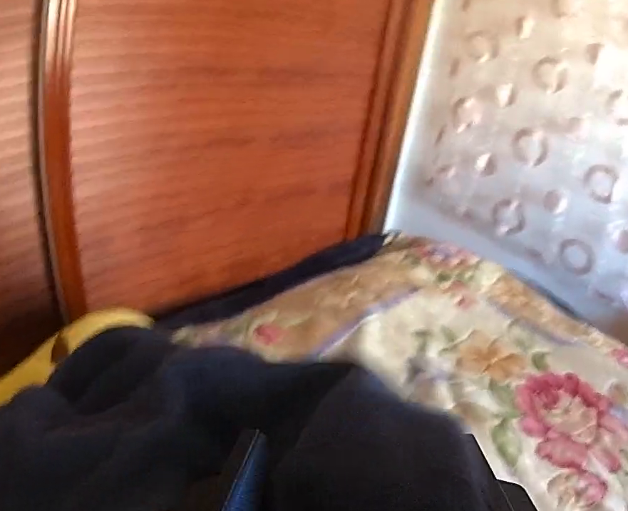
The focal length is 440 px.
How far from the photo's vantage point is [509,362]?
2.625 ft

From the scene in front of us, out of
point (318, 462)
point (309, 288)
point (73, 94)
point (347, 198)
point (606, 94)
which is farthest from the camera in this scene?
point (606, 94)

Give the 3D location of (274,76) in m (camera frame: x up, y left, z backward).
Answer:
(0.324, 0.075, -0.748)

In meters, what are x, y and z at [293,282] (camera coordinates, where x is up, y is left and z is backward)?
(-0.056, 0.044, -0.936)

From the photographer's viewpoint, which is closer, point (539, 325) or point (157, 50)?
point (157, 50)

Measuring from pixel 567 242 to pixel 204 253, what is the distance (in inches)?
55.30

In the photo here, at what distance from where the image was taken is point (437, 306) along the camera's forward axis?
91.9 cm

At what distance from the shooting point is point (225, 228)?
0.821m

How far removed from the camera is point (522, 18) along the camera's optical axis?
1.440m

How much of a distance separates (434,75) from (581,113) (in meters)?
0.671

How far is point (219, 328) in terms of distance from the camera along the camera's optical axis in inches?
29.17

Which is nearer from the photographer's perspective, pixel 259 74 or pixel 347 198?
pixel 259 74

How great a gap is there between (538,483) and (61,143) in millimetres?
856

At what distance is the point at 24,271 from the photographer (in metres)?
0.583

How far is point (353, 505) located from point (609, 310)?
1776 millimetres

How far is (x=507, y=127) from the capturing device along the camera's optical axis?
1.623 meters

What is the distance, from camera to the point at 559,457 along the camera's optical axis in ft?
1.926

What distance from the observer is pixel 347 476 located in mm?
104

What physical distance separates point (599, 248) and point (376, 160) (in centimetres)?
103.8

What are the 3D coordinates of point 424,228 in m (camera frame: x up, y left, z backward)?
(0.134, -0.518, -2.040)

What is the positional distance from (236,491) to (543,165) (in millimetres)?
1773

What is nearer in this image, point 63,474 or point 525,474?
point 63,474

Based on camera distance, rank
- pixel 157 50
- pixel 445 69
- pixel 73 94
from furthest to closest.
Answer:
pixel 445 69, pixel 157 50, pixel 73 94
